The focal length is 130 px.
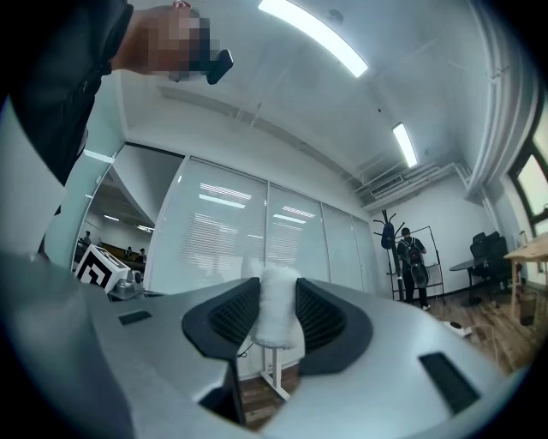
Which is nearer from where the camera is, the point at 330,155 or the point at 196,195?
the point at 196,195

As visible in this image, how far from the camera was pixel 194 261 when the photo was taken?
100.7cm

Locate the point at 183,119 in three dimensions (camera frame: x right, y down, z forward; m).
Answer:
(-1.388, -1.450, 1.421)

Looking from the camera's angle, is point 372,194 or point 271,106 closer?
point 271,106

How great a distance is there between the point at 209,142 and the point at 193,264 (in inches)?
60.71

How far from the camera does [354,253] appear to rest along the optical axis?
7.494ft

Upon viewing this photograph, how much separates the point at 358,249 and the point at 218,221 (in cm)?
266.0

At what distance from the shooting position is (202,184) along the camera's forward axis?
1294mm

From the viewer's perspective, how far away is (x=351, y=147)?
225.6cm

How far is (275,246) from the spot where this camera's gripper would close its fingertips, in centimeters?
139.4

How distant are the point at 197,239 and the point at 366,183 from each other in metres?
3.730

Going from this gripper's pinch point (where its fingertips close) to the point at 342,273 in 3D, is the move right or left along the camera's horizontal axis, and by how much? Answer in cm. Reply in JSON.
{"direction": "right", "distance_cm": 111.6}

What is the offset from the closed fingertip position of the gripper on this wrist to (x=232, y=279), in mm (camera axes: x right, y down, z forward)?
(-404, 541, 1007)

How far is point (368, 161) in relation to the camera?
2.490 m

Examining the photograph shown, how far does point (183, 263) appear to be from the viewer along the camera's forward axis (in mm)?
946

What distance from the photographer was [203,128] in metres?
1.550

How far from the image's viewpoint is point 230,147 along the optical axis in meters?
1.673

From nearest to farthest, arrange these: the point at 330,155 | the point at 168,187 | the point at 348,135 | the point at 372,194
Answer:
1. the point at 168,187
2. the point at 348,135
3. the point at 330,155
4. the point at 372,194

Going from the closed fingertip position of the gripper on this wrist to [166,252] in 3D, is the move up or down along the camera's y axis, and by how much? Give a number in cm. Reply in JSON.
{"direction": "down", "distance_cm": 26.1}

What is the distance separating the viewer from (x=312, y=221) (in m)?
1.951

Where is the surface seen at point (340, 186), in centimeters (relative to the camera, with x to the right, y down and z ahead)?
(158.8, -73.2, 295.8)

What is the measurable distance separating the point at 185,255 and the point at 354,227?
3.038 m

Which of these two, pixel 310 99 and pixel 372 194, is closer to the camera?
pixel 310 99

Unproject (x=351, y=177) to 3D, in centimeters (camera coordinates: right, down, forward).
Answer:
(203.2, -105.2, 311.7)

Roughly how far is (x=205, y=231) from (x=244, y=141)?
1.529 meters

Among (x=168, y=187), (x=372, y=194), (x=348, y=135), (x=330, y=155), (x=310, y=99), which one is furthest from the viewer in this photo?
(x=372, y=194)

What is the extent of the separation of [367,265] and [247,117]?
149.76 inches
